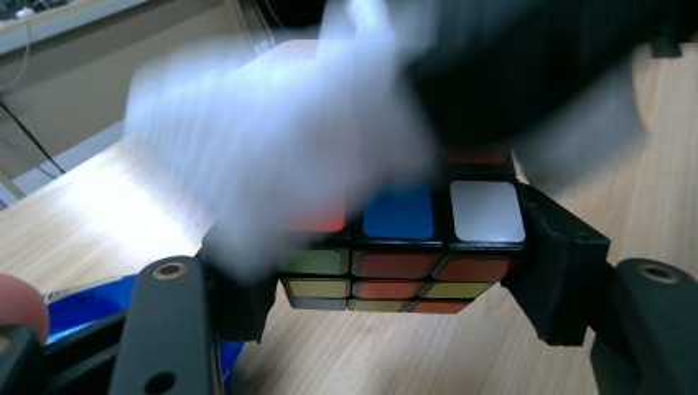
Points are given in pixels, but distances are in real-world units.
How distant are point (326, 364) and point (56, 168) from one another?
1.529m

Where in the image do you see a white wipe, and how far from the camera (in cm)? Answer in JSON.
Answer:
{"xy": [280, 140], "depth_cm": 6.6}

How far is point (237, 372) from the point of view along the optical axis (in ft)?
0.605

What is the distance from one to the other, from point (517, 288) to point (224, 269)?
69mm

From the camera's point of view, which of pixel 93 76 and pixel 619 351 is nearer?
pixel 619 351

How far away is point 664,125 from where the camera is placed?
25.6 centimetres

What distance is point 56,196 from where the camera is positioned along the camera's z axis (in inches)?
14.68

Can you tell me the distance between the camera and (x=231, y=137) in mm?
71

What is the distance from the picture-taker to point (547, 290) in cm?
7.6

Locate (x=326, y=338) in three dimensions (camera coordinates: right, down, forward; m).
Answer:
(-0.012, 0.074, 0.189)

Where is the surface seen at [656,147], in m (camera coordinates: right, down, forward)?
(0.210, -0.034, 0.242)

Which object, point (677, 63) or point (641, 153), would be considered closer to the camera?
point (641, 153)

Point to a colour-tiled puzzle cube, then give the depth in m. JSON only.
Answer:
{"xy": [402, 247], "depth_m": 0.079}

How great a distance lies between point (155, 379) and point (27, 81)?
5.133 feet

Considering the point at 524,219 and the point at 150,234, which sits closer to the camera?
the point at 524,219

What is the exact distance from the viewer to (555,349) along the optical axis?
16.0 centimetres

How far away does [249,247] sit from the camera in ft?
0.245

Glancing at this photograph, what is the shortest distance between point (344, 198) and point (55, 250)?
13.23 inches

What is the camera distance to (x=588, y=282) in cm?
7.2
